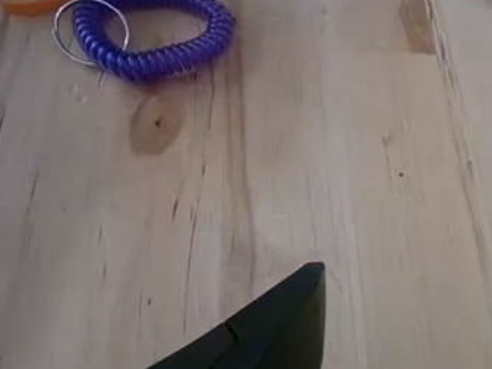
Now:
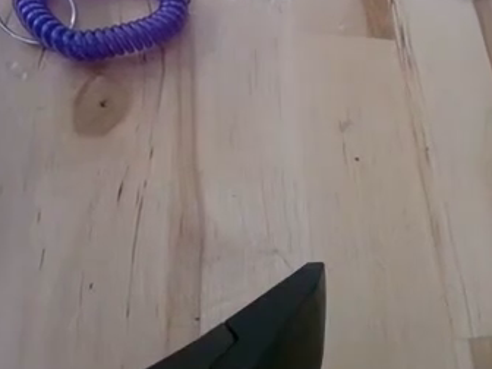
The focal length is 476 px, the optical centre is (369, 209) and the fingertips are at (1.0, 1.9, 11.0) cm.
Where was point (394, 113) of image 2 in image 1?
[436, 127]
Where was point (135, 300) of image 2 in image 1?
[191, 316]
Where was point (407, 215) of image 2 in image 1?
[452, 230]
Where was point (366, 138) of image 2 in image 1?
[409, 152]
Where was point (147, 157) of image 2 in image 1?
[199, 174]
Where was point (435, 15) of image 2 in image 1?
[474, 28]
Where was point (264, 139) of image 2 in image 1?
[310, 155]
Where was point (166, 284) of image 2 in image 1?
[219, 300]
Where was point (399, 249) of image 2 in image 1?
[444, 263]
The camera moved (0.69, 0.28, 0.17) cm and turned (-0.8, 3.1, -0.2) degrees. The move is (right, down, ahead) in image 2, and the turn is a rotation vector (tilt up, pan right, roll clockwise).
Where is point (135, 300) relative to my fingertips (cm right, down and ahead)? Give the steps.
Same point in image 1: (191, 316)
Lens distortion: small
With the camera's turn undone = (191, 316) rotated by (0.8, -3.1, 0.2) degrees = (161, 311)
Parallax in x = 161 - 135 = 26 px
Pixels from centre = 161 - 369 = -208 px
Depth = (focal length * move right - pixels from centre * move ahead) / parallax = (476 * 0.69 - (-208) * 0.17) / 26 = (328.44 - (-35.36)) / 26 = 363.8 / 26 = 14.0 cm
Right of the camera = (x - centre x) * depth / focal length = (135 - 369) * 14.0 / 476 = -6.9 cm
Down from the camera = (y - centre y) * depth / focal length = (300 - 209) * 14.0 / 476 = 2.7 cm
From the fingertips = (right, down, depth) - fingertips = (-6.9, 2.7, 14.0) - (1.0, 1.9, 11.0) = (-7.9, 0.8, 3.0) cm
Between the fingers? no
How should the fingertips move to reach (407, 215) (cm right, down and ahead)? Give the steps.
Same point in image 1: (452, 230)
Lens distortion: small
With the camera's turn undone = (452, 230) rotated by (0.8, -3.1, 0.2) degrees = (426, 223)
Parallax in x = 426 - 407 = 19 px
Pixels from centre = 426 - 369 = 57 px
Depth = (focal length * move right - pixels from centre * move ahead) / parallax = (476 * 0.69 - 57 * 0.17) / 19 = (328.44 - 9.69) / 19 = 318.75 / 19 = 16.8 cm
Right of the camera = (x - centre x) * depth / focal length = (407 - 369) * 16.8 / 476 = 1.3 cm
Down from the camera = (y - centre y) * depth / focal length = (215 - 209) * 16.8 / 476 = 0.2 cm
From the fingertips = (right, down, depth) - fingertips = (1.3, 0.2, 16.8) - (1.0, 1.9, 11.0) = (0.3, -1.7, 5.8) cm
Between the fingers? no
